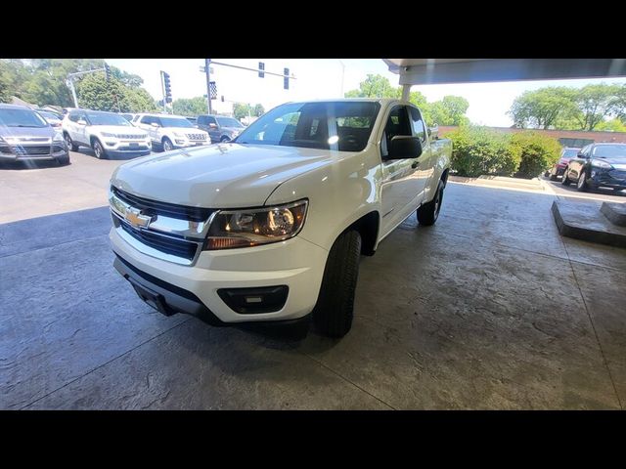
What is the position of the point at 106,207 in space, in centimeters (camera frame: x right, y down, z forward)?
(-361, -47, 518)

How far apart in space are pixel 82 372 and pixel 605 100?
60.8 meters

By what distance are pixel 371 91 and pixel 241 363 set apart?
127 feet

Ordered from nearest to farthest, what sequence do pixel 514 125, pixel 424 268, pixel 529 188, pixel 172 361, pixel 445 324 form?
pixel 172 361, pixel 445 324, pixel 424 268, pixel 529 188, pixel 514 125

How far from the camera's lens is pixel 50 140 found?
26.8 ft

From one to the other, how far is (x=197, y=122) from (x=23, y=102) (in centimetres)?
690

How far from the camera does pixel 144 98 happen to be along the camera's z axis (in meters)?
34.2

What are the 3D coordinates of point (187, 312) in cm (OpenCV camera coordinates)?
(-66, 41, 155)

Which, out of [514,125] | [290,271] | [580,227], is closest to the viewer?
[290,271]

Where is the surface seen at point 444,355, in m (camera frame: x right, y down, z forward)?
(0.92, 0.85, 2.09)

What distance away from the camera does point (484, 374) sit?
1.92 meters

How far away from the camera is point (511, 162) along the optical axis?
10.7 m

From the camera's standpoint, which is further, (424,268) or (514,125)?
(514,125)

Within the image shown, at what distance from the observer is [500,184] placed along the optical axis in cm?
990

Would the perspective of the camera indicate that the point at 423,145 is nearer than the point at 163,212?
No

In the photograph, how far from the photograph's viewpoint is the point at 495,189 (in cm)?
908

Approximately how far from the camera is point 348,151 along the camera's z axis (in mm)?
2174

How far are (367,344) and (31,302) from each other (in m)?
2.81

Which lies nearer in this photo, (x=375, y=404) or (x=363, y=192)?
(x=375, y=404)

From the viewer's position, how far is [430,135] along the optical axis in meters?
4.39

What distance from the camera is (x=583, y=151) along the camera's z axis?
31.6 ft

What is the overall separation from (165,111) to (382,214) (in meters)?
27.0

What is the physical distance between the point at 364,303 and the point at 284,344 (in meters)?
0.87
